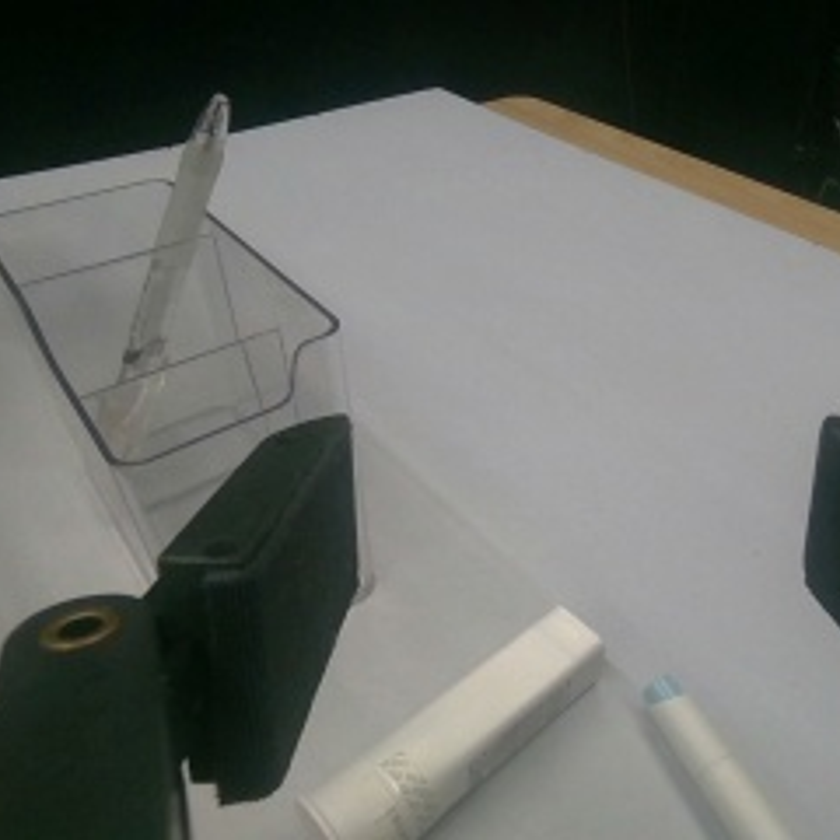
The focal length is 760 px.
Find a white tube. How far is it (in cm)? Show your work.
Pixel: (383, 799)
Endpoints: (434, 704), (489, 776)
Size in the image = √((489 − 434)² + (776 − 704)²) = 91 px
Physical size ≈ 2.3 cm
Distance from the camera = focal length × physical size ÷ size in the image = 760 × 2.3 ÷ 91 = 19.2 cm
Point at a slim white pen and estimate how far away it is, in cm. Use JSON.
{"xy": [729, 792], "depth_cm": 19.1}
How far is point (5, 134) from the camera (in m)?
0.739
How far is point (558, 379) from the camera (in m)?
0.348
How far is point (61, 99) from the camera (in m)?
0.781
